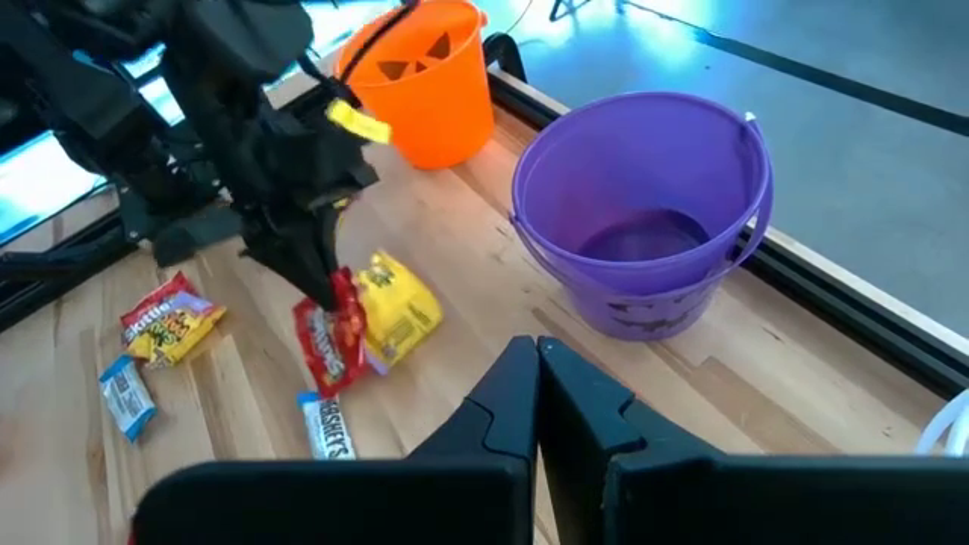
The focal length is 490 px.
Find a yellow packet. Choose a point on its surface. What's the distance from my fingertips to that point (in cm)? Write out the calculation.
Where the fingertips would meet: at (542, 356), depth ≈ 10.9 cm
Yellow packet: at (401, 308), depth ≈ 39.2 cm
Forward = object depth - fingertip depth = 39.2 - 10.9 = 28.3 cm
Right of the fingertips ≈ -8.4 cm
Down from the fingertips ≈ 0.9 cm
Straight-line distance = √(forward² + right² + down²) = √(28.3² + (-8.4)² + 0.9²) = 29.5 cm
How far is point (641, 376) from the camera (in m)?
0.34
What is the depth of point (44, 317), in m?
0.55
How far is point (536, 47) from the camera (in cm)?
223.7
